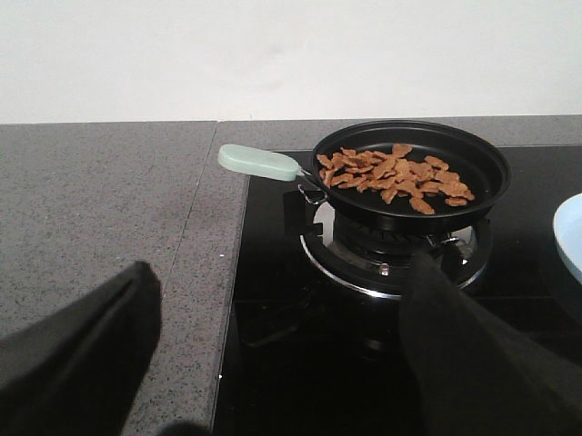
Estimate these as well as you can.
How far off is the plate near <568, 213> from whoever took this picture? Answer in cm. 43.5 cm
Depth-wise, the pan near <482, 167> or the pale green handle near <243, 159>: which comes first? The pale green handle
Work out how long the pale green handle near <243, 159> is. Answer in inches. 2.6 in
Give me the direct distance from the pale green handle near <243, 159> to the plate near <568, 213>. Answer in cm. 32.2 cm
